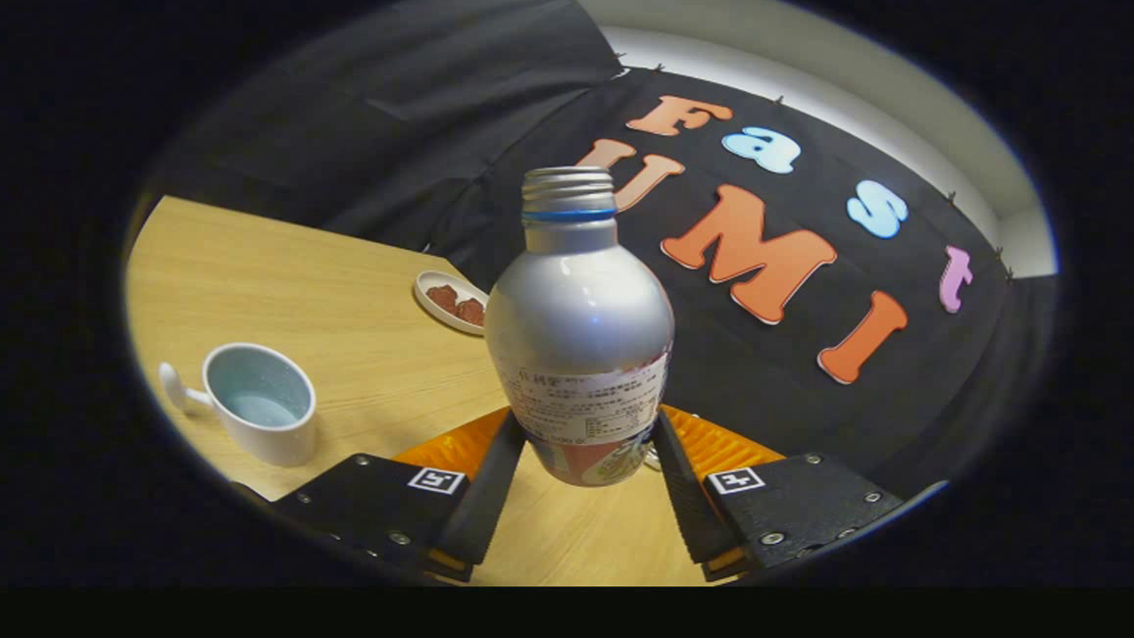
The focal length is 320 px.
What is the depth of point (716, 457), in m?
0.09
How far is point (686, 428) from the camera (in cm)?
11.9
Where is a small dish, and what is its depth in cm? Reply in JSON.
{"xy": [430, 278], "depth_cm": 62.8}
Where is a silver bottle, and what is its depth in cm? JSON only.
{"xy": [578, 319], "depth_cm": 8.7}
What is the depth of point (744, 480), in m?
0.07
